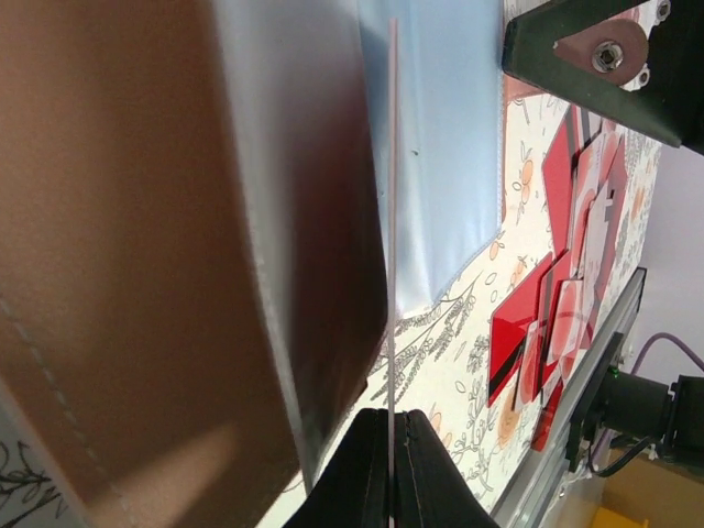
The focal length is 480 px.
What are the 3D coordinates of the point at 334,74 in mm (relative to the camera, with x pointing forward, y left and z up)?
(88, 3, 35)

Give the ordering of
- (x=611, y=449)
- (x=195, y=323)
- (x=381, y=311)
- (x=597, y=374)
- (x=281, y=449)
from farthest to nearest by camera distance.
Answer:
1. (x=611, y=449)
2. (x=597, y=374)
3. (x=381, y=311)
4. (x=281, y=449)
5. (x=195, y=323)

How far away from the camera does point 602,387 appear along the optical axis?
47.1cm

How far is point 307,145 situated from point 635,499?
0.981m

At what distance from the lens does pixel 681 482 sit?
0.749 meters

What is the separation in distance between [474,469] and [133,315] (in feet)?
0.702

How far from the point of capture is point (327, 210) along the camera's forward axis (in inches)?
3.71

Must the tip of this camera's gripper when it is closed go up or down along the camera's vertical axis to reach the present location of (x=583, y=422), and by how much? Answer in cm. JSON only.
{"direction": "down", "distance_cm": 11.3}

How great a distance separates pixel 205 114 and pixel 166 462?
54 millimetres

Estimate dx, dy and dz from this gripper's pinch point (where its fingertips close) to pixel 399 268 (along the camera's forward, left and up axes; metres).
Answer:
(0.025, -0.004, 0.033)

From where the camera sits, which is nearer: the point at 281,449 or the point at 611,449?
the point at 281,449

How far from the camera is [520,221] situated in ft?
0.704

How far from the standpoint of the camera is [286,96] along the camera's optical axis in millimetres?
80

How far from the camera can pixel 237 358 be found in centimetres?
8.3

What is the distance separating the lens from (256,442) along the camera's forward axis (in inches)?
3.58

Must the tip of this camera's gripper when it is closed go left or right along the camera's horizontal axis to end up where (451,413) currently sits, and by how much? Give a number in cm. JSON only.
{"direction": "right", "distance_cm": 3.3}

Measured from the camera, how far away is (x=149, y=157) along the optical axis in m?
0.065

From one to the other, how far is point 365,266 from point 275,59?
49 millimetres

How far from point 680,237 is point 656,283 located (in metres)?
0.082

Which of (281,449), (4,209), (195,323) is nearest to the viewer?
(4,209)

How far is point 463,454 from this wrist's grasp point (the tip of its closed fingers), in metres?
0.140

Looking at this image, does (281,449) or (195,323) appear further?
(281,449)

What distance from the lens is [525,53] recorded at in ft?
0.439

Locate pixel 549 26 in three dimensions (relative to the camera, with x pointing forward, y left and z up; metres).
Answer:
(0.131, -0.056, 0.067)

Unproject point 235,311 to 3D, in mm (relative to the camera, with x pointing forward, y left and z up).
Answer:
(81, 19, -8)

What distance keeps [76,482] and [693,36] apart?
0.617 ft

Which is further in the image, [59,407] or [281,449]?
[281,449]
